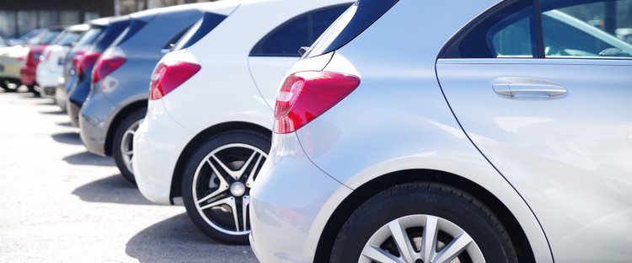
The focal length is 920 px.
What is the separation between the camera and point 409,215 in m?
3.51

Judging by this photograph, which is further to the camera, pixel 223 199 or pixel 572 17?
pixel 223 199

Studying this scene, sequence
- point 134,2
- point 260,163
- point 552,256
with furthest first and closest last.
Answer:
point 134,2
point 260,163
point 552,256

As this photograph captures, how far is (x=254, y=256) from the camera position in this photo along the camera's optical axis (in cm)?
543

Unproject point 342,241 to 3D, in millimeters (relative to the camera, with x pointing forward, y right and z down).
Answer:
(3545, 102, 423)

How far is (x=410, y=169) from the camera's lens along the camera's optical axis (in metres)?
3.52

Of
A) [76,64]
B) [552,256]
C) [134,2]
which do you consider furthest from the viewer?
[134,2]

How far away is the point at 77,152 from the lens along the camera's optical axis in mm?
10461

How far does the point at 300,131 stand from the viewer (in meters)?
3.60

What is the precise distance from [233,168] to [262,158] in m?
0.20

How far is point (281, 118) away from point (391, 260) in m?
0.73

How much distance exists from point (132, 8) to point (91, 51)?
97.1 ft

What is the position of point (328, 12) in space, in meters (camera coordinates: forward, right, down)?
(5.74, 0.08, -0.74)

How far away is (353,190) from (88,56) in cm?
668

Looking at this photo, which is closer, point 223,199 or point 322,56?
point 322,56

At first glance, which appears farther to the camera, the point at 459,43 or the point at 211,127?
the point at 211,127

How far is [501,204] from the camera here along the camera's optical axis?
138 inches

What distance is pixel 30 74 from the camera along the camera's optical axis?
19.4 m

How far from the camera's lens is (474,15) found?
3555mm

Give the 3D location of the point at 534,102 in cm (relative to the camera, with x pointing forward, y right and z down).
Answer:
(341, 81, -11)

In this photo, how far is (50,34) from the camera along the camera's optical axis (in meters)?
20.8

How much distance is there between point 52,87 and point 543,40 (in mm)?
12823

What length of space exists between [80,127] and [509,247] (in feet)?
18.5
